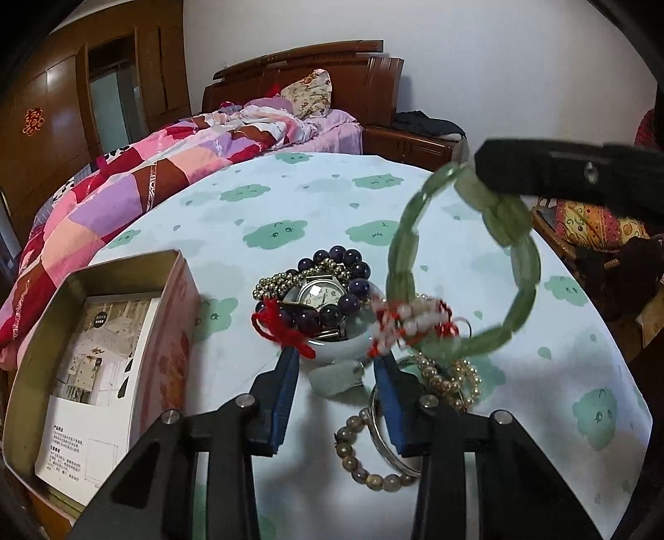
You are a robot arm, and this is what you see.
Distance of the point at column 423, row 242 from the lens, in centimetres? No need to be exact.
About 23 centimetres
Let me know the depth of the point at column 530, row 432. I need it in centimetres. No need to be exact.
About 10 centimetres
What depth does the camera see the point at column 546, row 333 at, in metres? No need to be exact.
About 0.15 metres
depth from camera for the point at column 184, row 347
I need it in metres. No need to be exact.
About 0.15 metres
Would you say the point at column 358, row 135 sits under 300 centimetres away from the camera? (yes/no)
Yes
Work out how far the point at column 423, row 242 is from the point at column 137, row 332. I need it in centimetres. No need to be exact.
About 27 centimetres
